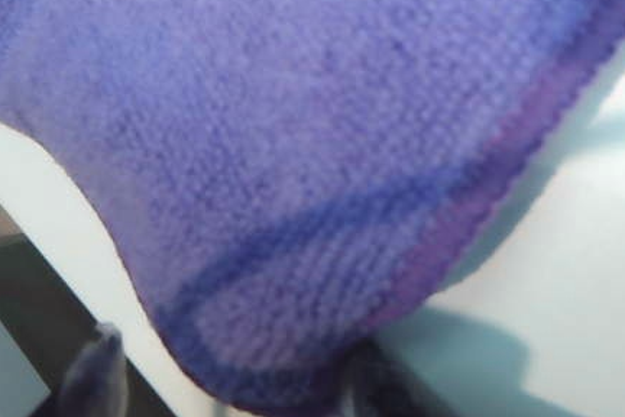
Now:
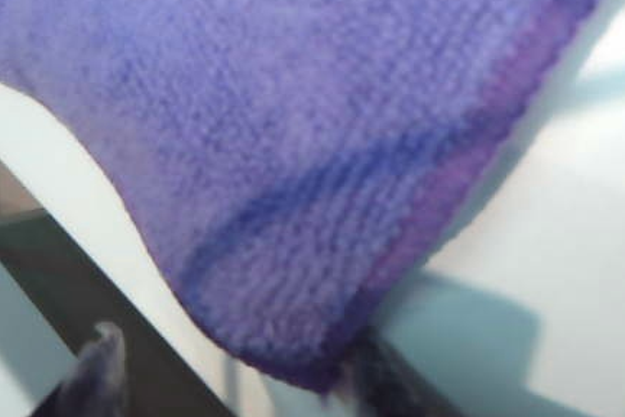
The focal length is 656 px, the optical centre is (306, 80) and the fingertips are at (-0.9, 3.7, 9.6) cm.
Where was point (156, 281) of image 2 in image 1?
[146, 330]
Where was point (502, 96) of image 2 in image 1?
[487, 177]
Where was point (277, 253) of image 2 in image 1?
[261, 314]
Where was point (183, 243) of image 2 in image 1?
[171, 297]
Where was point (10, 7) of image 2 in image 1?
[14, 50]
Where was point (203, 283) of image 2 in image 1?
[191, 336]
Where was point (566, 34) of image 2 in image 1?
[551, 120]
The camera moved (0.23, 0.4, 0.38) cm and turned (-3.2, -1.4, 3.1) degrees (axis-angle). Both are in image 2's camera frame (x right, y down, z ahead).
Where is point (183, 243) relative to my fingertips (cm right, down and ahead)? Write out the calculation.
Match in image 1: (171, 297)
Lens distortion: small, but the point shifts too little to triangulate reliably
Depth by eye ~ 12.4 cm
Right of the camera = (x - centre x) * depth / focal length = (183 - 306) * 12.4 / 656 = -2.3 cm
Down from the camera = (y - centre y) * depth / focal length = (243 - 80) * 12.4 / 656 = 3.1 cm
From the fingertips = (right, down, depth) - fingertips = (-2.3, 3.1, 12.4) - (-0.9, 3.7, 9.6) = (-1.4, -0.6, 2.8) cm
Between the fingers? no
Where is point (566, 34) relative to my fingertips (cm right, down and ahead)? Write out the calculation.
Match in image 1: (551, 120)
Lens distortion: small
Without the rotation = (551, 120) rotated by (3.2, 1.4, -3.1) degrees = (570, 70)
Parallax in y = 70 - 34 = 36 px
Pixels from centre = 70 - 80 = -10 px
Depth = (focal length * move down - pixels from centre * move ahead) / parallax = (656 * 0.4 - (-10) * 0.38) / 36 = (262.4 - (-3.8)) / 36 = 266.2 / 36 = 7.4 cm
Right of the camera = (x - centre x) * depth / focal length = (566 - 306) * 7.4 / 656 = 2.9 cm
Down from the camera = (y - centre y) * depth / focal length = (34 - 80) * 7.4 / 656 = -0.5 cm
From the fingertips = (right, down, depth) - fingertips = (2.9, -0.5, 7.4) - (-0.9, 3.7, 9.6) = (3.8, -4.2, -2.2) cm
Between the fingers? no
